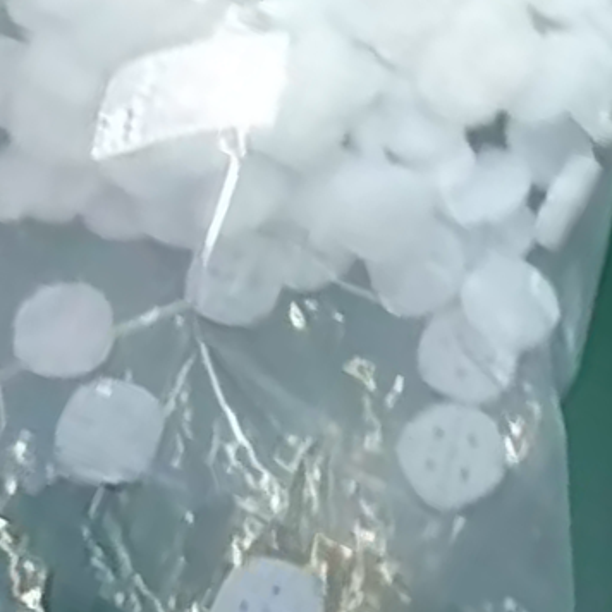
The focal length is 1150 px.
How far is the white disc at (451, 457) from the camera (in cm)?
40.0
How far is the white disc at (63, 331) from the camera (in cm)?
42.5
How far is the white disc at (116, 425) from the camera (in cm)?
40.9
